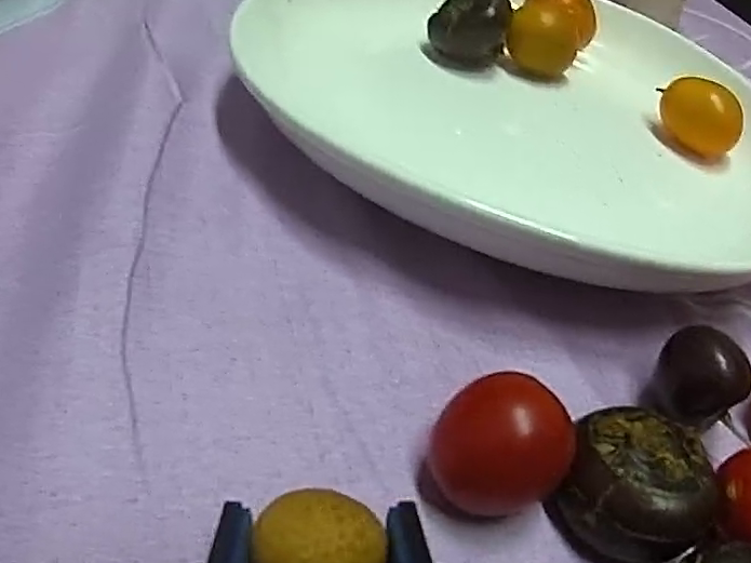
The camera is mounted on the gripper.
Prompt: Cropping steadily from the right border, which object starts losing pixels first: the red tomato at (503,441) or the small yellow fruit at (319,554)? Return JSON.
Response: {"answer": "the red tomato"}

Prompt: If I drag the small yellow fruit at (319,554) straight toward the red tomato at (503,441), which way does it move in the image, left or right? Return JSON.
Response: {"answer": "right"}

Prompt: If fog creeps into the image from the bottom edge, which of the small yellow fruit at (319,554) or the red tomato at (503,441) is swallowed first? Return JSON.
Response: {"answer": "the small yellow fruit"}

